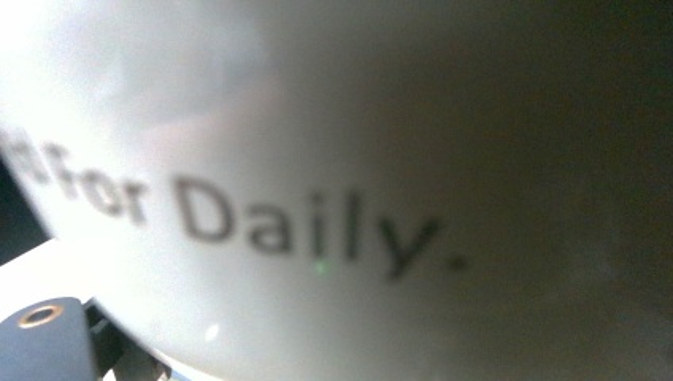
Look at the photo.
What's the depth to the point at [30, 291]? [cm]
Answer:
40.0
